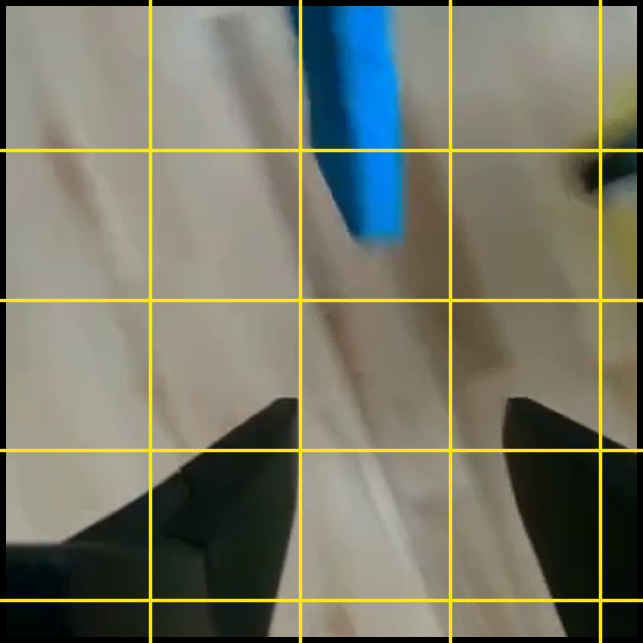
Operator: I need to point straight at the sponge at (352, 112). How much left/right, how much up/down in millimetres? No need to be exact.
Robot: Left 12mm and up 55mm.
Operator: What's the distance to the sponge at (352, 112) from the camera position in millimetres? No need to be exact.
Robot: Approximately 129mm.
